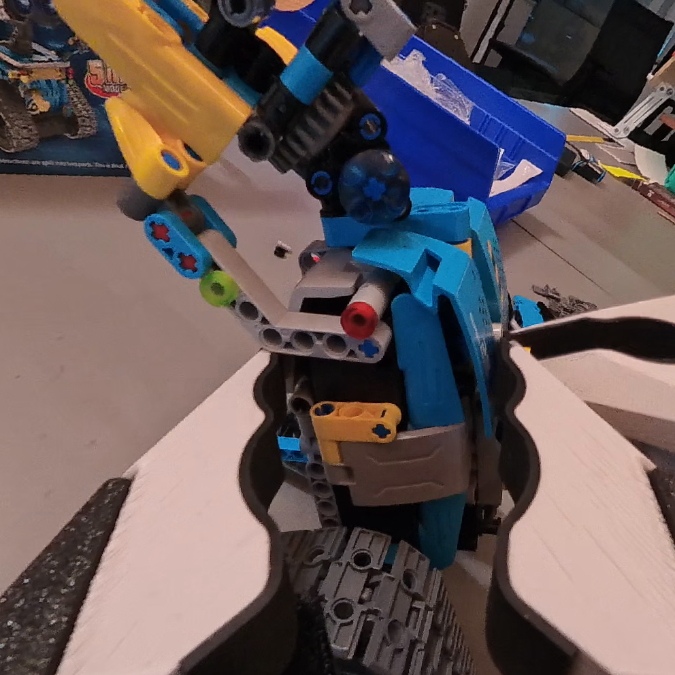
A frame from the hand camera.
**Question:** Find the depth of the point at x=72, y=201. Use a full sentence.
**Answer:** The camera sees the point at x=72, y=201 at a depth of 36.8 centimetres.

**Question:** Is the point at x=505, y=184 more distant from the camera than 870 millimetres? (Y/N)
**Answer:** N

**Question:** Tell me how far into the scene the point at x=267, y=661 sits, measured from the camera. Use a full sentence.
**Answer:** From where the picture was taken, the point at x=267, y=661 is about 6.9 centimetres away.

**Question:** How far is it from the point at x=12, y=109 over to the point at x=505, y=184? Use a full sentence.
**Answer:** Taking depth into account, the point at x=12, y=109 and the point at x=505, y=184 are 42.1 centimetres apart.

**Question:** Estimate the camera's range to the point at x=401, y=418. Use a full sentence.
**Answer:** The point at x=401, y=418 sits 14.2 centimetres from the camera.

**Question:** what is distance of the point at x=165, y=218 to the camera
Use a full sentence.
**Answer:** The distance between the lens and the point at x=165, y=218 is 12.3 centimetres.

